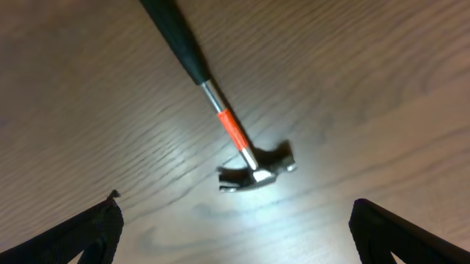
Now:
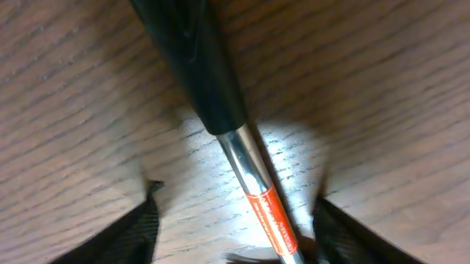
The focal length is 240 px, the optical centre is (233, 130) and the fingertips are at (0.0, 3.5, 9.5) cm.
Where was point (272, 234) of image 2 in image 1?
[232, 135]
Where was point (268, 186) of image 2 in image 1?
[224, 108]
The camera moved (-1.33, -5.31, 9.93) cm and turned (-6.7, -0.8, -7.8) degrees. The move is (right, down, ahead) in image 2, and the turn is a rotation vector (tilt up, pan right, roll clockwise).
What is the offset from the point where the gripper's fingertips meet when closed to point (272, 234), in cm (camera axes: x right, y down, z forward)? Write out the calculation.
Same point in image 1: (232, 135)
Lens distortion: small
Without the rotation = (232, 135) rotated by (6.7, 0.8, 7.8) degrees = (237, 107)
Shift in y = 107 - 234 = -127 px
Pixels from centre = 107 - 130 = -23 px
Depth = (focal length * move down - pixels from centre * move ahead) / shift = (240 * (-5.31) - (-23) * 9.93) / (-127) = (-1274.4 - (-228.39)) / (-127) = -1046.01 / (-127) = 8.2 cm
Right of the camera = (x - centre x) * depth / focal length = (272 - 233) * 8.2 / 240 = 1.3 cm
Down from the camera = (y - centre y) * depth / focal length = (234 - 130) * 8.2 / 240 = 3.6 cm
From the fingertips = (right, down, depth) - fingertips = (1.3, 3.6, 8.2) - (0.0, 3.5, 9.5) = (1.3, 0.1, -1.3) cm
Between the fingers? yes
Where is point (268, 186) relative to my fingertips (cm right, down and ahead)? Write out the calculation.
Same point in image 1: (224, 108)
Lens distortion: small
Without the rotation = (224, 108) rotated by (6.7, 0.8, 7.8) degrees = (232, 79)
Shift in y = 79 - 186 = -107 px
Pixels from centre = 79 - 130 = -51 px
Depth = (focal length * move down - pixels from centre * move ahead) / shift = (240 * (-5.31) - (-51) * 9.93) / (-107) = (-1274.4 - (-506.43)) / (-107) = -767.97 / (-107) = 7.2 cm
Right of the camera = (x - centre x) * depth / focal length = (268 - 233) * 7.2 / 240 = 1.1 cm
Down from the camera = (y - centre y) * depth / focal length = (186 - 130) * 7.2 / 240 = 1.7 cm
From the fingertips = (right, down, depth) - fingertips = (1.1, 1.7, 7.2) - (0.0, 3.5, 9.5) = (1.1, -1.8, -2.3) cm
Between the fingers? no
